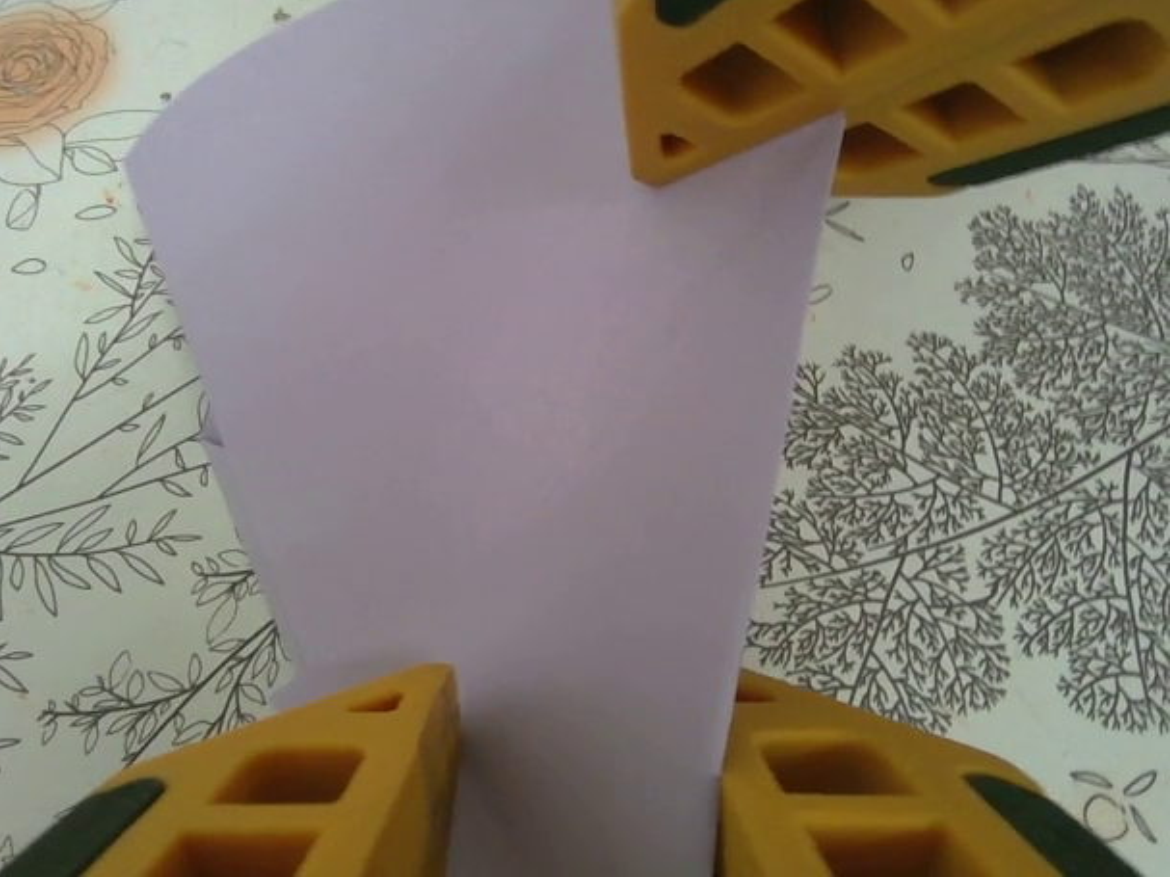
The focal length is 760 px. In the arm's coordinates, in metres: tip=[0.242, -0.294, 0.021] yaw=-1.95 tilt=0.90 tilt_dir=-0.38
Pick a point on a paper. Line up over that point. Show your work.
Paper: at (496, 361)
Where the gripper would land: (560, 697)
Gap right in the image ≈ -0.008 m
Gap up in the image ≈ 0.043 m
Image right, in the arm's axes = (cos(yaw), sin(yaw)) = (cos(-1.95), sin(-1.95)) = (-0.370, -0.929)
Image up, in the arm's axes = (-sin(yaw), cos(yaw)) = (0.929, -0.370)
Move = gap right · image right + gap up · image up = -0.008 · (-0.370, -0.929) + 0.043 · (0.929, -0.370) = (0.043, -0.008) m
Goal = tip + move = (0.242, -0.294) + (0.043, -0.008) = (0.285, -0.302) m
Distance to move = √(0.043² + (-0.008)²) = 0.044 m
Already lined up (within 0.02 m)? 0.044 ≥ 0.02, so no
